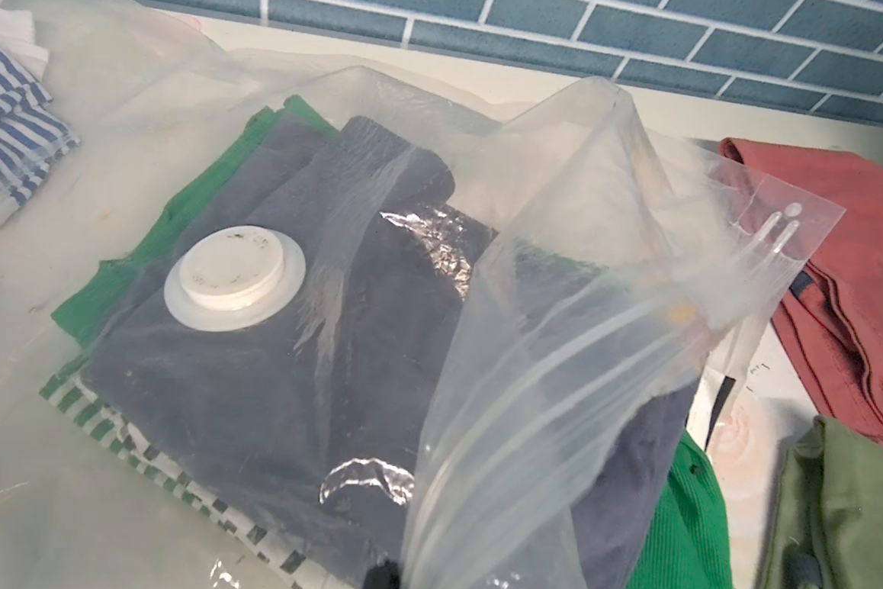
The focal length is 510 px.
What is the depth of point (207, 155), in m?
0.320
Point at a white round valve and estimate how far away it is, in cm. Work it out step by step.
Pixel: (239, 275)
Opposite edges: (165, 301), (303, 255)
Size in the image = √((303 − 165)² + (301 − 255)²) = 145 px
Real size ≈ 6.6 cm
Depth = focal length × real size / size in the image = 510 × 6.6 / 145 = 23.2 cm
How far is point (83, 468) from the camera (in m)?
0.222
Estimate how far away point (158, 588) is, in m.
0.206
